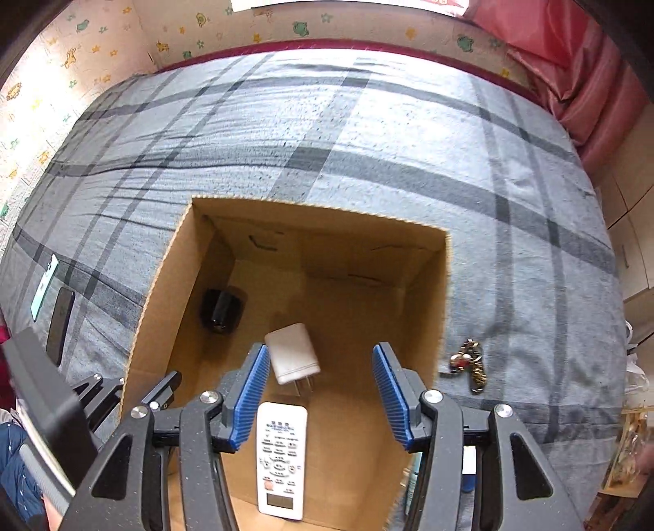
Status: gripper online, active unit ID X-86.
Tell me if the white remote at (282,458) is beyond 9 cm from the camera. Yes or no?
Yes
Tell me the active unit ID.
The active unit ID is X-86.
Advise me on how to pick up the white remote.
Grip it gently by its long sides
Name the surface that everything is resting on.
A bed with a grey plaid cover
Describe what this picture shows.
A gripper with blue pads reaches over an open cardboard box holding a white remote, a white plug adapter and a small black object, on a bed with a plaid cover.
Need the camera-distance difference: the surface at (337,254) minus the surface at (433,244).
6 cm
